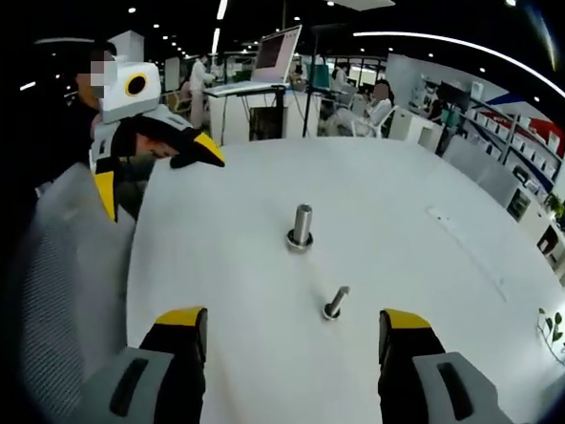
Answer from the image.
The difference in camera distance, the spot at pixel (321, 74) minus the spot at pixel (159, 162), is 101.4 cm.
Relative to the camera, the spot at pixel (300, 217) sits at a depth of 23.9 cm.
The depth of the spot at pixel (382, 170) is 51.1 cm.
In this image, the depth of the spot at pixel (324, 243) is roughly 28.6 cm.
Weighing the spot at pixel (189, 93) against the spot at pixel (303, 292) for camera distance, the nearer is the spot at pixel (303, 292).
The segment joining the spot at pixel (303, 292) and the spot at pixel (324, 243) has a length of 8.8 cm.
